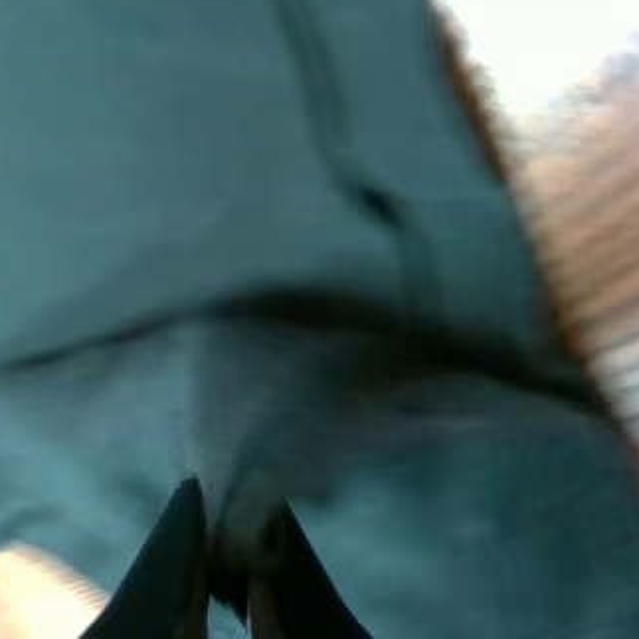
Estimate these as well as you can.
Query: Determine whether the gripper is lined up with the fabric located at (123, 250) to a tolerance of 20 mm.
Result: Nope
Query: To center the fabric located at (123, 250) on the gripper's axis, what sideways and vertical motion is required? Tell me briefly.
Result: You'd move 21 mm left and 21 mm up.
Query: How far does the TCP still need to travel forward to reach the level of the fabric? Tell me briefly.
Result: I'd say 52 mm.
